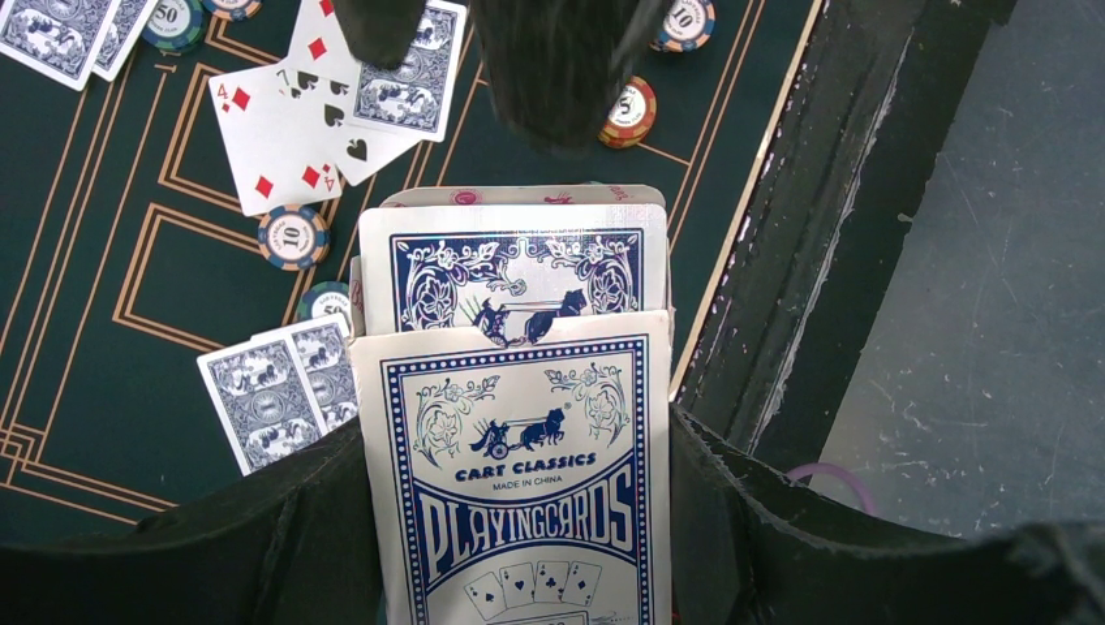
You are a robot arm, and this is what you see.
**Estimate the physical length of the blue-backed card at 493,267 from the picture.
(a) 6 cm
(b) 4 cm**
(a) 6 cm

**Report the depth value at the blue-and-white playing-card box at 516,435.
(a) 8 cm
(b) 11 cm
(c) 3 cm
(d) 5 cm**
(b) 11 cm

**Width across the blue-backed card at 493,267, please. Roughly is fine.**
3 cm

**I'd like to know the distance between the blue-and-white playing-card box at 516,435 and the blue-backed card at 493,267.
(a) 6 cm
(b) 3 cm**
(b) 3 cm

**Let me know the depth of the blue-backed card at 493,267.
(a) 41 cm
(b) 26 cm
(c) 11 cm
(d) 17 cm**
(c) 11 cm

